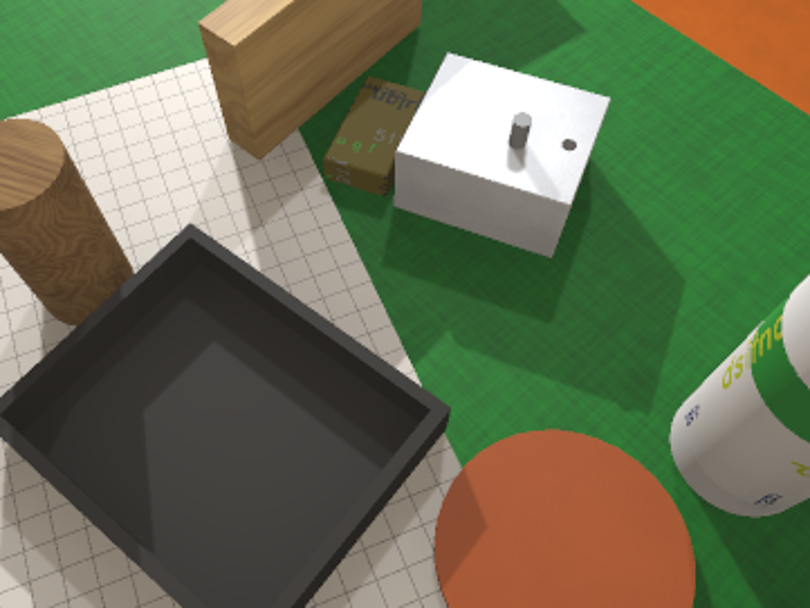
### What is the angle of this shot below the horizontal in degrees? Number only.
60

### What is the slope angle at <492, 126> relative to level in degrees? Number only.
0

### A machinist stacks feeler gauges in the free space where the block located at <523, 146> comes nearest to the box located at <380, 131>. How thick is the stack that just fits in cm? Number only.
0.5

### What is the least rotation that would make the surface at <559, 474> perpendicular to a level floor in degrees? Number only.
90

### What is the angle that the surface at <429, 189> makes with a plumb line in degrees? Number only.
0

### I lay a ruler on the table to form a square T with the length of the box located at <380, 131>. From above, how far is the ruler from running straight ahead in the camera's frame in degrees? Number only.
70

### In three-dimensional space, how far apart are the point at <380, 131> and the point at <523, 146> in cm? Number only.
6.6

